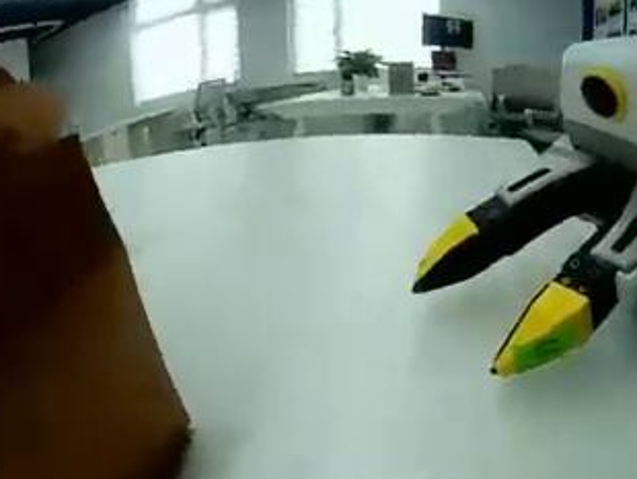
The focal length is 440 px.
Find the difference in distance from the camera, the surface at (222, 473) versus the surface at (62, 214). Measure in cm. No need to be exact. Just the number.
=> 4
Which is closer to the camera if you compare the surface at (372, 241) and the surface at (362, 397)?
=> surface at (362, 397)
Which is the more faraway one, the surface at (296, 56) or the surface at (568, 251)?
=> surface at (296, 56)
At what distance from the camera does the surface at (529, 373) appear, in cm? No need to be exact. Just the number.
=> 18
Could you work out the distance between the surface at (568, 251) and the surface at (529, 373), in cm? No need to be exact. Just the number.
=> 16
